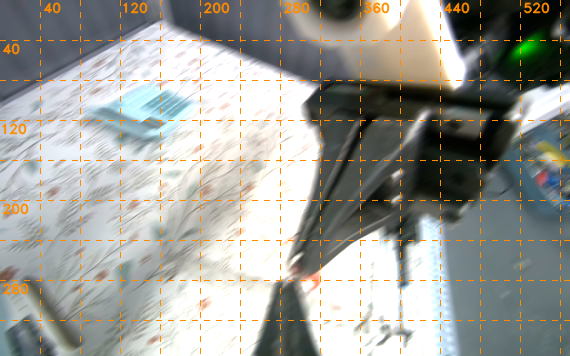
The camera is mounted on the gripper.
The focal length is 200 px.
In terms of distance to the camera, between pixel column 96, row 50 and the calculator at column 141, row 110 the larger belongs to pixel column 96, row 50.
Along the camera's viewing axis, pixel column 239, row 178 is 37.8 centimetres out.
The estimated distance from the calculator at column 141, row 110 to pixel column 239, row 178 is 22.3 centimetres.
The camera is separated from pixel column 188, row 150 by 38.5 centimetres.
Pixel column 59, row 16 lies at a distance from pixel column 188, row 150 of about 39.2 centimetres.
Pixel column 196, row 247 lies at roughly 30.3 centimetres from the camera.
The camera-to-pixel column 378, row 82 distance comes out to 11.1 centimetres.
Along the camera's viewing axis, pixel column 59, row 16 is 41.8 centimetres out.
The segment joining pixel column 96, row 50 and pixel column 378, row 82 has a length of 68.1 centimetres.
